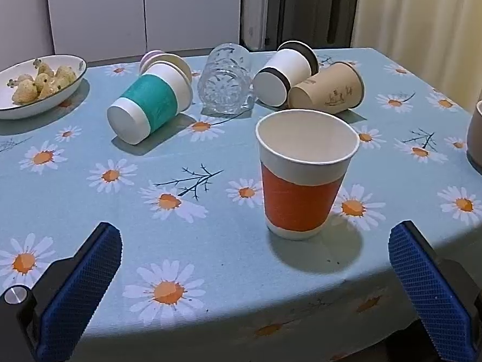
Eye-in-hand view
In a pixel editor, which arrow, right or left, would you hold to drag a marker placed on the brown paper cup at pixel (x=335, y=89) over to the teal-banded cup at pixel (x=161, y=94)?
Left.
If the camera's near clipping plane were pushed steadily outward, which of the orange-and-white paper cup at pixel (x=305, y=148) or the brown paper cup at pixel (x=335, y=89) would get clipped first?
The orange-and-white paper cup.
A robot reported the orange-and-white paper cup at pixel (x=305, y=148) as the less distant object compared with the brown paper cup at pixel (x=335, y=89). Was that report accurate?
Yes.
From the camera's view, would pushing the orange-and-white paper cup at pixel (x=305, y=148) on its right side make it slide toward the teal-banded cup at pixel (x=161, y=94)?
Yes.
